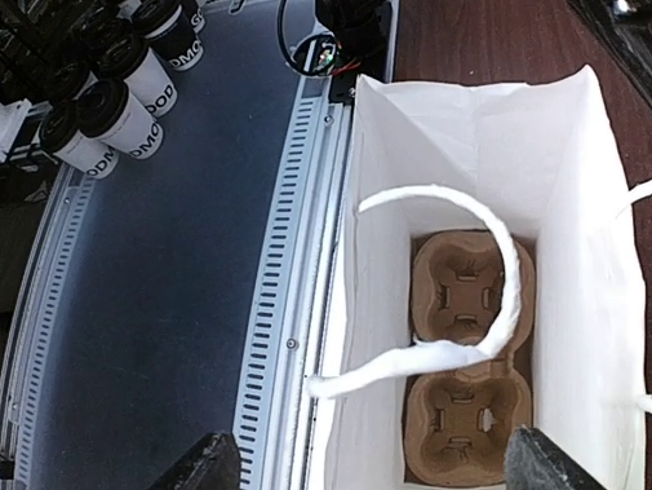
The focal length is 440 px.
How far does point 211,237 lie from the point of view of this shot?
Roughly 20.5 inches
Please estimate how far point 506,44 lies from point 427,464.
Roughly 19.8 inches
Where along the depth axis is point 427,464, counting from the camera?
Roughly 13.3 inches
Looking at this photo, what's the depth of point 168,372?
Roughly 18.5 inches
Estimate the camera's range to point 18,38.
Roughly 94.4 inches
